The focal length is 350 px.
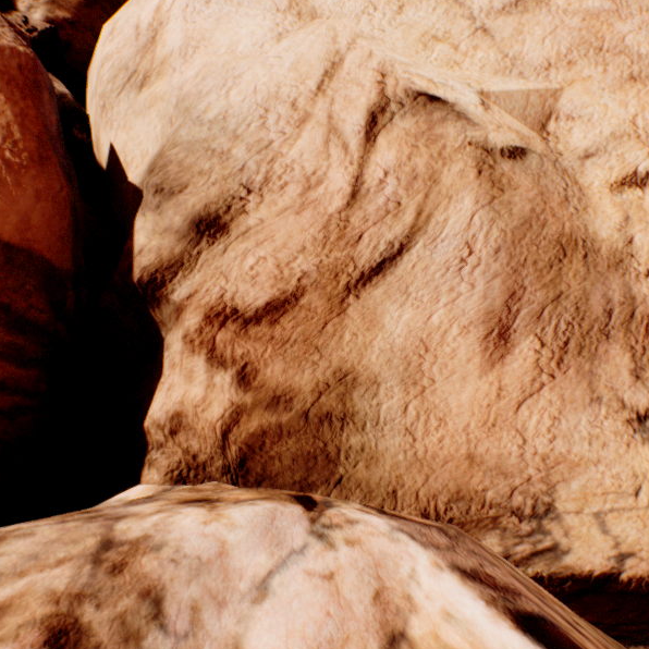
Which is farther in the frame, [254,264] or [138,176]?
[138,176]

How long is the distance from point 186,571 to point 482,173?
3722mm

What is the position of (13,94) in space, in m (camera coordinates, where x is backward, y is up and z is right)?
(-2.97, 1.91, -2.58)

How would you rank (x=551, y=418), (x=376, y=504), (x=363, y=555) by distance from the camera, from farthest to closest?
(x=376, y=504) → (x=551, y=418) → (x=363, y=555)

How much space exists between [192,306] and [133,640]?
2381 mm

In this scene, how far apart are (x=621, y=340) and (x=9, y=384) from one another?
5.71 meters

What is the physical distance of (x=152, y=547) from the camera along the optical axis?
2129 millimetres

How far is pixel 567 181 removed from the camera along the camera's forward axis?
364cm

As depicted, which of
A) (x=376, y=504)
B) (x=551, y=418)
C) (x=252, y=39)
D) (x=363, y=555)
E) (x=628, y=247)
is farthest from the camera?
(x=252, y=39)

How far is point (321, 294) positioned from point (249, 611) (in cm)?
235

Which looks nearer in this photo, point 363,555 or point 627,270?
point 363,555

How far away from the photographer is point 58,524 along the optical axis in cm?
233

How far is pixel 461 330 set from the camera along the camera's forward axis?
121 inches

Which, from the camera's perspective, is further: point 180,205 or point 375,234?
point 180,205

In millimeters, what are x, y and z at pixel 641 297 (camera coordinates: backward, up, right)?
(-3479, 263, 3191)

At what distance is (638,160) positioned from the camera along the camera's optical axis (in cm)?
381

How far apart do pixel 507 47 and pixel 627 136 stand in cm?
171

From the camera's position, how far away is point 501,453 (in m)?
3.04

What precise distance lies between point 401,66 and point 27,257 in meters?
3.90

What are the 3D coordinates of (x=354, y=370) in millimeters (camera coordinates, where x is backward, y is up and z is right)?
(-3293, -444, 286)

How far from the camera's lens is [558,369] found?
3.10m

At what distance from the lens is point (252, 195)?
337cm

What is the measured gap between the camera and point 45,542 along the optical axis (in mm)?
2125
